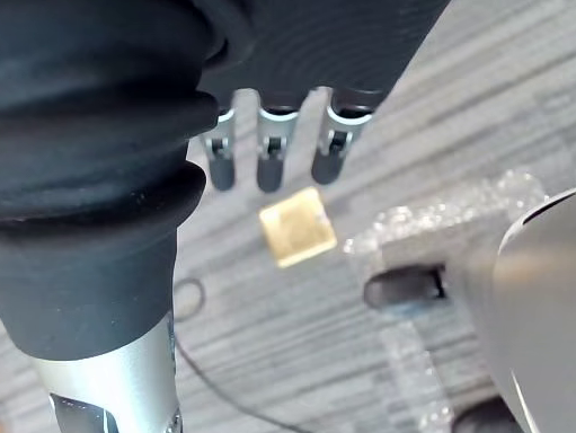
Say whether point 471,138 is located less than 33 inches from the camera that shot this. Write 1 for yes and 0 for no. -> 1
From where this photo was taken, how far away is point 389,323? -> 23 inches
Relative to the camera, is point 382,97 farther off than point 231,166? Write 1 for yes and 0 for no. -> 0
What's the distance to point 333,363 from the camera position? -> 23 inches
Find the depth of point 380,409. -> 23 inches
Can you measure point 382,97 to point 389,323? -> 21 inches
